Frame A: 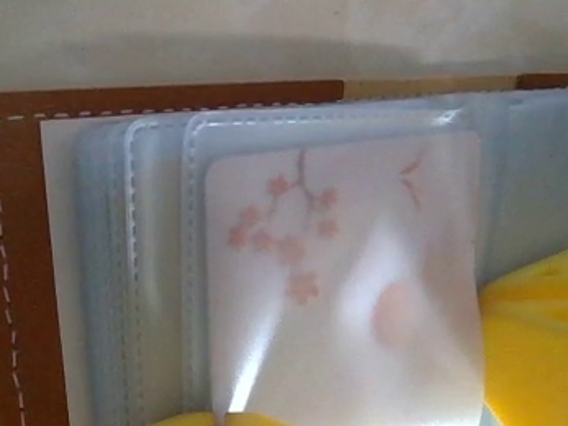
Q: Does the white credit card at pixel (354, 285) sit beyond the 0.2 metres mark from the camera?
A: no
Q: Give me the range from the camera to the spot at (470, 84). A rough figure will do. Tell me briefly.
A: Looks like 0.13 metres.
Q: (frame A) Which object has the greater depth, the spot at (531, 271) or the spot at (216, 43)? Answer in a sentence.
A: The spot at (531, 271) is the farther one.
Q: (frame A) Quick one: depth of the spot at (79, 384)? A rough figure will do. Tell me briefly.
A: About 0.09 metres from the camera.
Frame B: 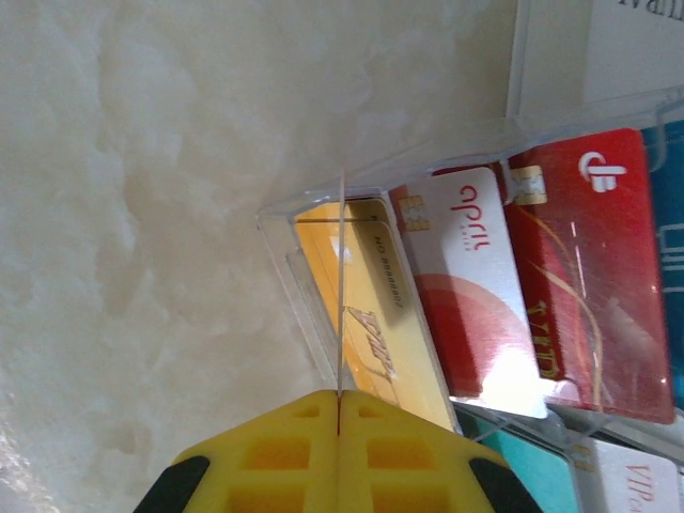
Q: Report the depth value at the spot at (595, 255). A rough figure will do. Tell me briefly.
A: 0.11 metres from the camera.
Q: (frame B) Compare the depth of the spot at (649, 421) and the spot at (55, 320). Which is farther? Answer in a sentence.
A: It's the spot at (55, 320).
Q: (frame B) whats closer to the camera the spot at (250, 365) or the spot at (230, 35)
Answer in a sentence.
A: That's the spot at (230, 35).
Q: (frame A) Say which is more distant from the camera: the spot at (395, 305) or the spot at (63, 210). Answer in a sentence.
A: I think the spot at (395, 305).
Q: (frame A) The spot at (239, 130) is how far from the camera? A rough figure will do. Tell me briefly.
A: 0.09 metres or so.
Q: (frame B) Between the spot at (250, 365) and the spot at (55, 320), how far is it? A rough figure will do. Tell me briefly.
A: Around 0.07 metres.
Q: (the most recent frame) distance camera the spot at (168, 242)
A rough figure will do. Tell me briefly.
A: Roughly 0.15 metres.
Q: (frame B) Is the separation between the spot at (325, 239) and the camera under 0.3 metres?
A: yes
